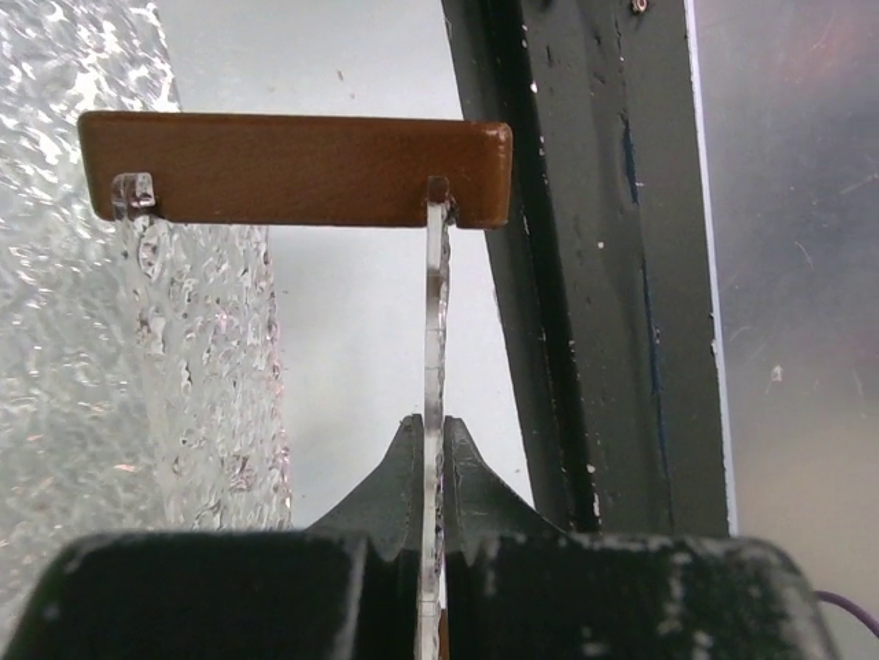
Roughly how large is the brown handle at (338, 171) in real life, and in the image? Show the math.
True span ≈ 8.1 cm
Opposite edges: (86, 165), (510, 176)
Apparent span = sqrt((510 - 86)^2 + (176 - 165)^2) = 424 px
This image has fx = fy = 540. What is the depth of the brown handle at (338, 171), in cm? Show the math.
Distance from the camera = focal length * true span / apparent span = 540 * 8.1 / 424 = 10.3 cm
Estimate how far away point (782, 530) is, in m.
0.435
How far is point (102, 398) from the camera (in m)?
0.191
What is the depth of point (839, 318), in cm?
43.3
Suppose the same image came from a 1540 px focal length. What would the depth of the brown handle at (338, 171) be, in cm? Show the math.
Distance from the camera = focal length * true span / apparent span = 1540 * 8.1 / 424 = 29.4 cm
